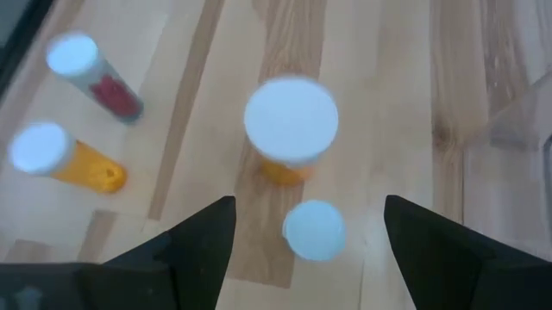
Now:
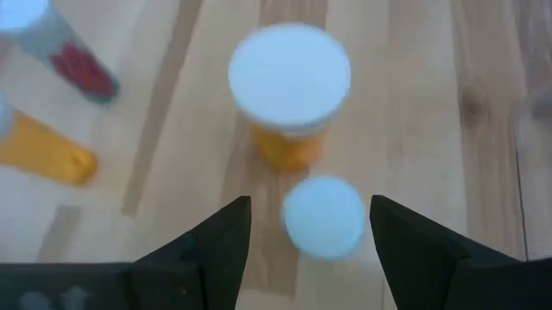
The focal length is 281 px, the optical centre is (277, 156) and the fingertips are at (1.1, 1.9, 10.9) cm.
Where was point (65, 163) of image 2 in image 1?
[102, 175]
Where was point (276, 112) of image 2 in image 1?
[280, 148]
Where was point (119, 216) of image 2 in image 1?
[146, 220]
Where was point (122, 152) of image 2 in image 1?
[148, 165]
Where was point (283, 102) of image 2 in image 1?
[286, 141]
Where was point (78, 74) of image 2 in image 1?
[112, 100]
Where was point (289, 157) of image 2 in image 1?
[287, 175]
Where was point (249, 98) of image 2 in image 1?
[260, 137]
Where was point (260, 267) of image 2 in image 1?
[263, 265]
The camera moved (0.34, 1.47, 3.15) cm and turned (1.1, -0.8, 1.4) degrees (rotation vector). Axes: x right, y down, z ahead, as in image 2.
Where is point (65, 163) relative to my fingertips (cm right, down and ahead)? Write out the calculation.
Match in image 1: (102, 175)
Lens distortion: small
With the camera's turn undone = (102, 175) rotated by (-1.1, 0.8, -1.4) degrees = (108, 184)
Disparity in x = 108 − 65 = 43 px
Pixels from centre = 108 − 277 = -169 px
Depth = (focal length × move right − pixels from centre × move ahead) / disparity = (281 × 0.34 − (-169) × 3.15) / 43 = (95.54 − (-532.35)) / 43 = 627.89 / 43 = 14.6 cm
Right of the camera ≈ -11.2 cm
Down from the camera ≈ 0.3 cm
From the fingertips = (right, down, depth) − fingertips = (-11.2, 0.3, 14.6) − (1.1, 1.9, 10.9) = (-12.3, -1.6, 3.7) cm
Between the fingers? no
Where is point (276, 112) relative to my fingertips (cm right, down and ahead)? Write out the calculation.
Match in image 1: (280, 148)
Lens distortion: small
With the camera's turn undone = (280, 148) rotated by (-1.1, 0.8, -1.4) degrees = (284, 153)
Disparity in y = 153 − 112 = 41 px
Pixels from centre = 153 − 156 = -3 px
Depth = (focal length × move down − pixels from centre × move ahead) / disparity = (281 × 1.47 − (-3) × 3.15) / 41 = (413.07 − (-9.45)) / 41 = 422.52 / 41 = 10.3 cm
Right of the camera = (x − centre x) × depth / focal length = (276 − 277) × 10.3 / 281 = 0.0 cm
Down from the camera = (y − centre y) × depth / focal length = (112 − 156) × 10.3 / 281 = -1.6 cm
From the fingertips = (right, down, depth) − fingertips = (0.0, -1.6, 10.3) − (1.1, 1.9, 10.9) = (-1.1, -3.5, -0.6) cm
Between the fingers? no
